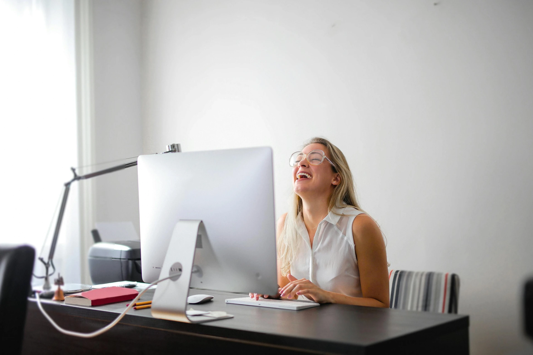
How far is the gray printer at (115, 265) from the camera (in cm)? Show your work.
Endpoints: (88, 262), (141, 262)
Actual span ≈ 28.4 cm
Apparent span = 141 - 88 = 53 px
Focal length ≈ 470 px
Distance = focal length * actual span / apparent span = 470 * 28.4 / 53 = 251.8 cm
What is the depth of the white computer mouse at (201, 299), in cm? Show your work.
Endpoints: (187, 300), (213, 297)
Actual span ≈ 8.9 cm
Apparent span = sqrt((213 - 187)^2 + (300 - 297)^2) = 26 px
Distance = focal length * actual span / apparent span = 470 * 8.9 / 26 = 160.9 cm
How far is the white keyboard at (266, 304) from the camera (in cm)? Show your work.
Endpoints: (225, 299), (316, 306)
Actual span ≈ 28.4 cm
Apparent span = sqrt((316 - 225)^2 + (306 - 299)^2) = 91 px
Distance = focal length * actual span / apparent span = 470 * 28.4 / 91 = 146.7 cm
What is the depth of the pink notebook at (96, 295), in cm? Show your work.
Endpoints: (65, 303), (137, 291)
Actual span ≈ 24.2 cm
Apparent span = sqrt((137 - 65)^2 + (303 - 291)^2) = 73 px
Distance = focal length * actual span / apparent span = 470 * 24.2 / 73 = 155.8 cm
